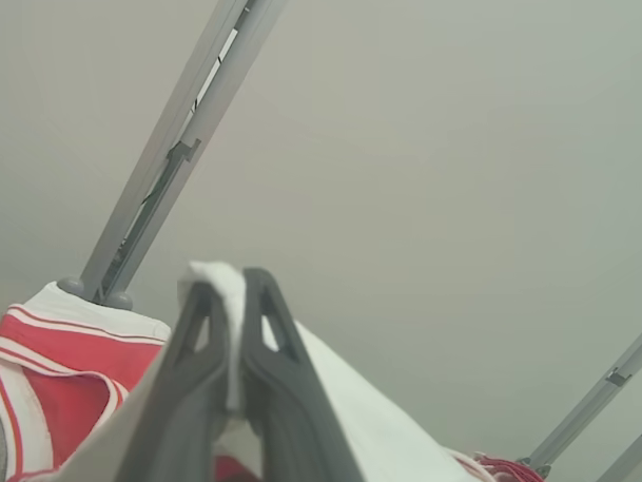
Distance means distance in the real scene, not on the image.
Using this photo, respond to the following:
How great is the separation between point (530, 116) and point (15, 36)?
742mm

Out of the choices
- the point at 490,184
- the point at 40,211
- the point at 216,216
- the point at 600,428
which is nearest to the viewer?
the point at 40,211

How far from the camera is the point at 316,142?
760 mm

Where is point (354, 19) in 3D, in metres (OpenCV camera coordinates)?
(0.044, -0.298, 0.709)

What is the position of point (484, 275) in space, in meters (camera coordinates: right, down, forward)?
(0.284, 0.061, 0.957)

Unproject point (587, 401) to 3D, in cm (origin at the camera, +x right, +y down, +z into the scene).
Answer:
(56.4, 34.3, 117.5)

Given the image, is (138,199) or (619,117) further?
(619,117)

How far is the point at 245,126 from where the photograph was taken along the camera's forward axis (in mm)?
717

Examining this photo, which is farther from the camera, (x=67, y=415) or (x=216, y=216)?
(x=216, y=216)

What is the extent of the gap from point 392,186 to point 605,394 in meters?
0.734

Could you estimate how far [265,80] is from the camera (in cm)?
70.2

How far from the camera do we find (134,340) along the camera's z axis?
0.412 m

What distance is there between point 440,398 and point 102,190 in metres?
0.752

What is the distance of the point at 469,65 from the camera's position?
2.581 feet

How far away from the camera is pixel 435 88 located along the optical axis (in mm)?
785

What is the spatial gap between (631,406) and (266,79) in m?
0.986

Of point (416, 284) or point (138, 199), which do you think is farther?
point (416, 284)

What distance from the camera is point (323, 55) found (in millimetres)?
713

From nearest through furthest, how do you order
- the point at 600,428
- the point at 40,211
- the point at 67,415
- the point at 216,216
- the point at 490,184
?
the point at 67,415
the point at 40,211
the point at 216,216
the point at 490,184
the point at 600,428

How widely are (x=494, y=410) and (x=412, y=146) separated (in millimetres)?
617

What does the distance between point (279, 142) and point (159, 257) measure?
0.813ft

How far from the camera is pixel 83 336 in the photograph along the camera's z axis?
0.374 m

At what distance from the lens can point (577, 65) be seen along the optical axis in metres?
0.834
